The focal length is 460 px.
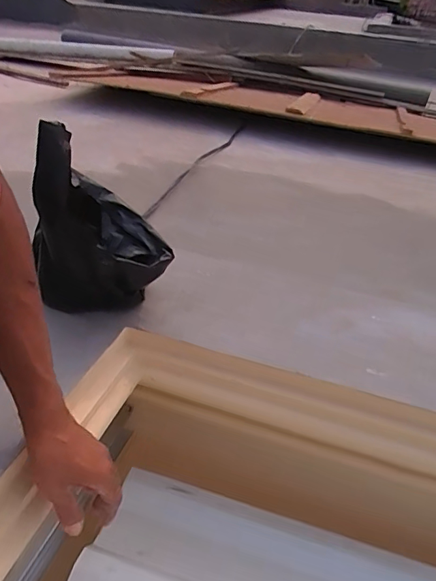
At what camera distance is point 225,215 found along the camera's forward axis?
1.19 meters

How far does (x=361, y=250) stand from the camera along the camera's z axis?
1.10 m

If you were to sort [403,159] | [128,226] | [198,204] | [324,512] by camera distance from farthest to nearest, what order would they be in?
[403,159], [198,204], [324,512], [128,226]

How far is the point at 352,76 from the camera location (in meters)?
2.38

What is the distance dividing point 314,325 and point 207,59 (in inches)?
75.60

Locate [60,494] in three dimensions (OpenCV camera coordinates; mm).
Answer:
(-144, 187, 423)

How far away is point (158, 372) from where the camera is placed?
635mm

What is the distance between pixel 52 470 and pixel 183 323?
0.892 ft

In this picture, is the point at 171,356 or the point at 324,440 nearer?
the point at 171,356

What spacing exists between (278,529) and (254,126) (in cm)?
143.5

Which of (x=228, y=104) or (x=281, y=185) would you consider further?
(x=228, y=104)

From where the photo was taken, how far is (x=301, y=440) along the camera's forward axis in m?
0.72

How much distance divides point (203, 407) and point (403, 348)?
1.063 ft

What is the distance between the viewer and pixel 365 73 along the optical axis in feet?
7.56

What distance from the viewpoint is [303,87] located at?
2.03m

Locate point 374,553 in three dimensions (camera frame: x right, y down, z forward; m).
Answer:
(0.240, 0.403, 0.711)

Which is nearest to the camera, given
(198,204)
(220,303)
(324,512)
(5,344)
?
(5,344)

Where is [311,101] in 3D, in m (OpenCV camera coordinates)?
(0.410, -0.827, 2.024)

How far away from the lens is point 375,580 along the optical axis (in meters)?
0.68

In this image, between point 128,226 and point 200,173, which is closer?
point 128,226

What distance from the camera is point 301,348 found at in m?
0.62

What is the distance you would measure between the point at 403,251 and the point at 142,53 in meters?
1.72

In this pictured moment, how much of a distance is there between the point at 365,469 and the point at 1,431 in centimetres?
52.8
